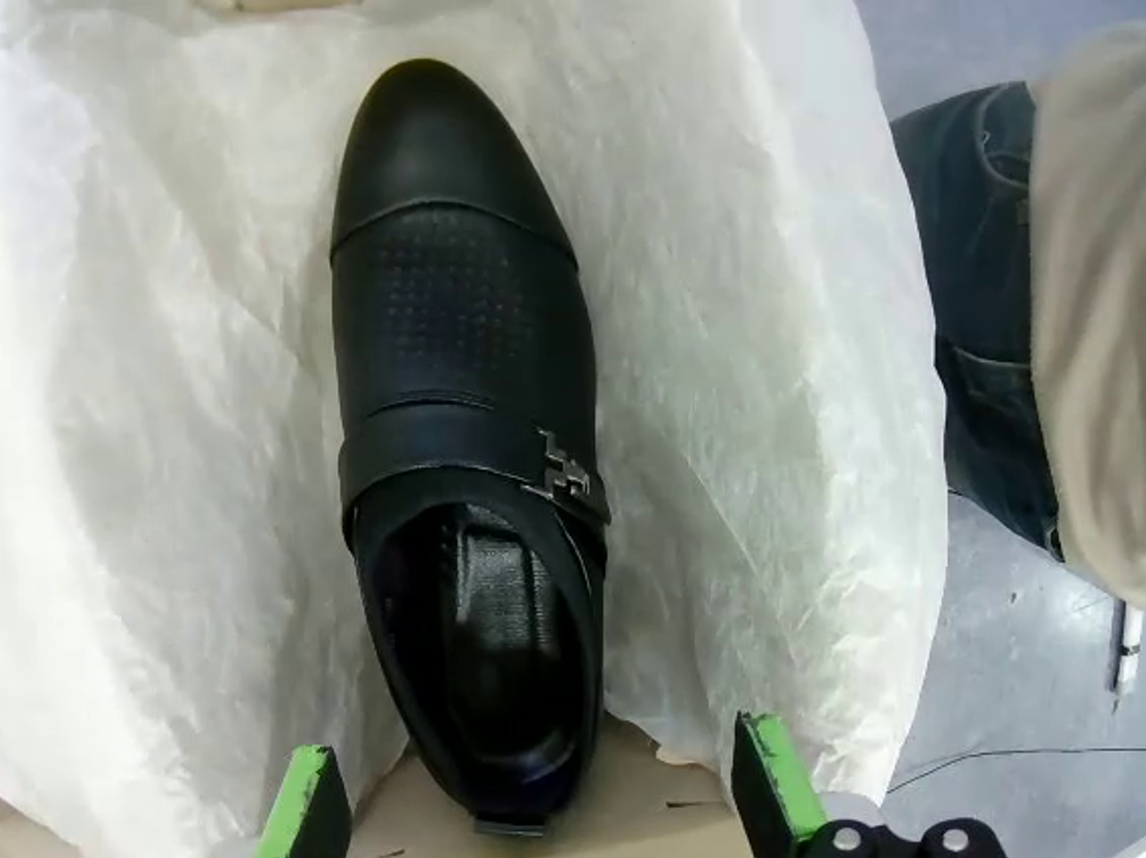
Q1. Tell me how wide the boxed shoe near (468, 466) is. I need it in inches. Answer in JSON.
A1. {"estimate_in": 3.2}

Q2. What's the distance from my viewpoint to the boxed shoe near (468, 466), in inches? Answer in JSON.
A2. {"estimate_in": 8.0}

